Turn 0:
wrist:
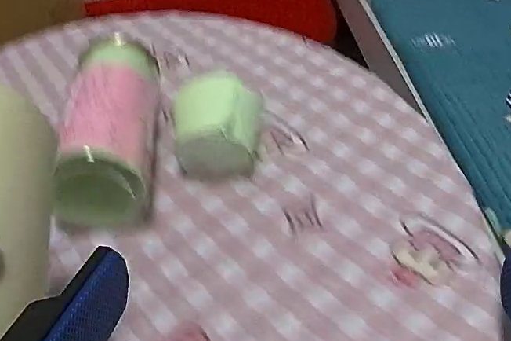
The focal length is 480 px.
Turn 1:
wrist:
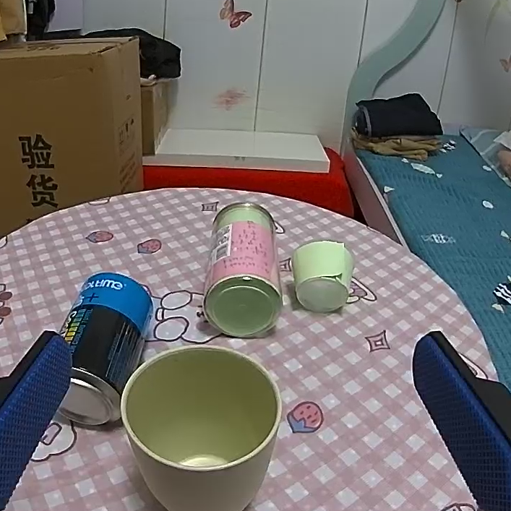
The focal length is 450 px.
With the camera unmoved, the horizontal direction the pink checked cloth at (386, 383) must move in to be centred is left.
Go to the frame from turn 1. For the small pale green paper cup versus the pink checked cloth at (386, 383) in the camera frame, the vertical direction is up.
